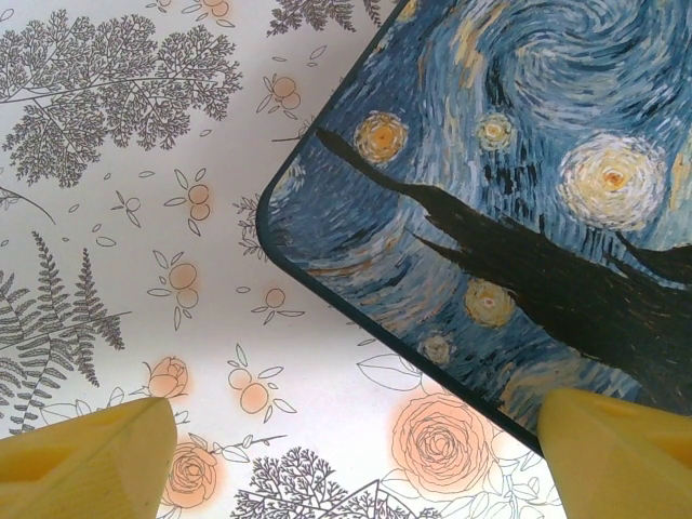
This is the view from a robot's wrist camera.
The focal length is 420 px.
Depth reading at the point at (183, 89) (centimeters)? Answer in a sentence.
It's 19.5 centimeters away.
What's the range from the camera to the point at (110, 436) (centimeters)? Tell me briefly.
Close to 7.3 centimeters.
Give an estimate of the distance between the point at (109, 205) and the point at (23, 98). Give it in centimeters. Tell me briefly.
Approximately 7.4 centimeters.
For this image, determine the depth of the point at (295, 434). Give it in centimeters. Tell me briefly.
Looks like 17.1 centimeters.
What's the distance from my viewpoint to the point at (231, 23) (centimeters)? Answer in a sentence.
It's 19.7 centimeters away.
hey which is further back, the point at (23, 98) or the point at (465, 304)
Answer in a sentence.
My answer is the point at (23, 98).
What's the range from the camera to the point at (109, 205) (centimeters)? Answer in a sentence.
That's 19.3 centimeters.
